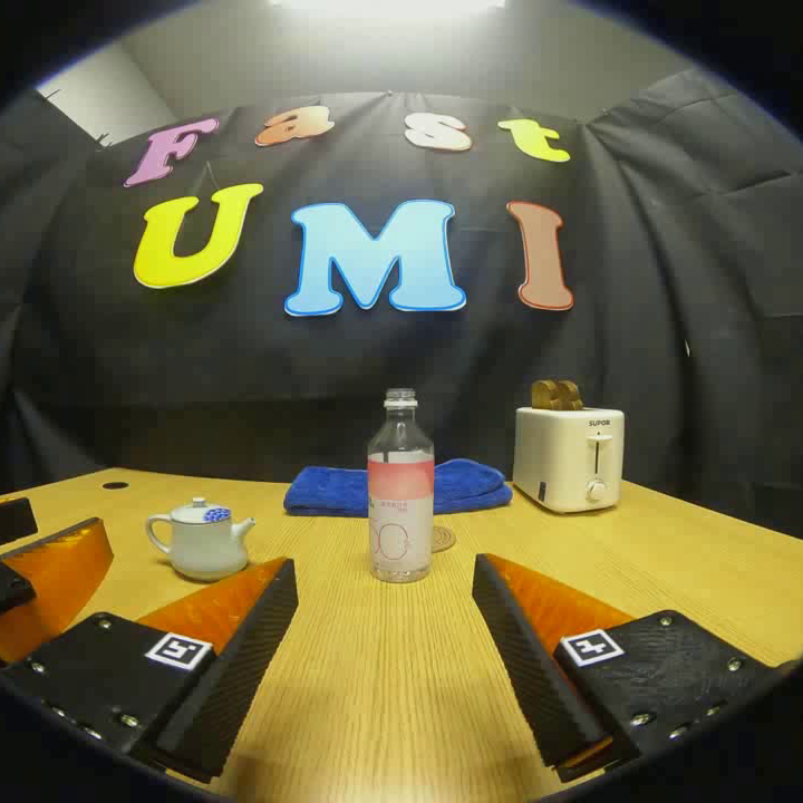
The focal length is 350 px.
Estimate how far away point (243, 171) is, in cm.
65.2
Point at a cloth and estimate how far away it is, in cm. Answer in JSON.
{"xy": [328, 489], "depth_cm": 53.1}
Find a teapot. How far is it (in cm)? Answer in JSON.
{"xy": [204, 553], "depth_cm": 26.1}
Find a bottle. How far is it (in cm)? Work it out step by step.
Position in the image: (403, 450)
Endpoints: (368, 485), (433, 485)
Size in pixels = 433 − 368 = 65 px
Physical size ≈ 5.5 cm
Depth = focal length × physical size ÷ size in pixels = 350 × 5.5 ÷ 65 = 29.6 cm
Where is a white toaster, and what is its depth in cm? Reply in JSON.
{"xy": [566, 438], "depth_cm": 43.9}
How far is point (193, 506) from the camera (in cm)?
28.4
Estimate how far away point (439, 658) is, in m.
0.18
